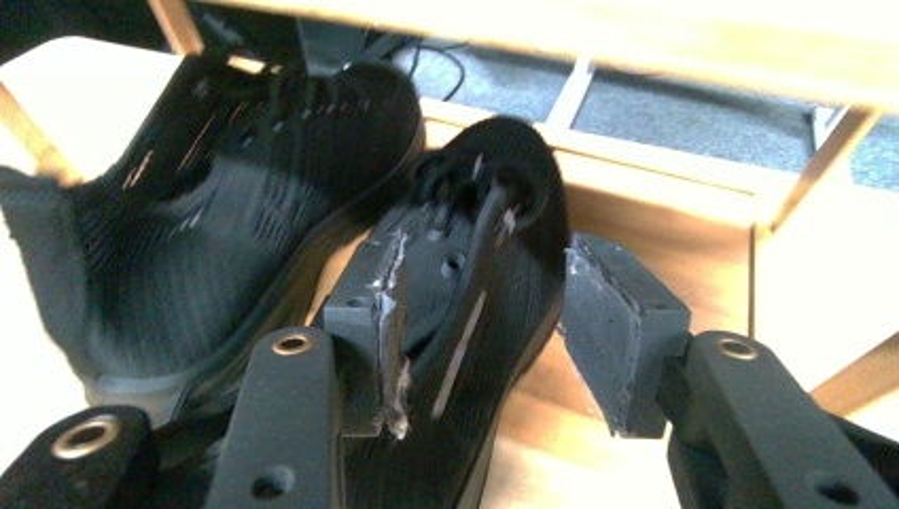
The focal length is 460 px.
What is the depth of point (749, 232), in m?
0.278
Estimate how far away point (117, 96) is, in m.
0.402
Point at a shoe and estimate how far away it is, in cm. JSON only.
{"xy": [177, 249], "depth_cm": 18.9}
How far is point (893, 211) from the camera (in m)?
0.284
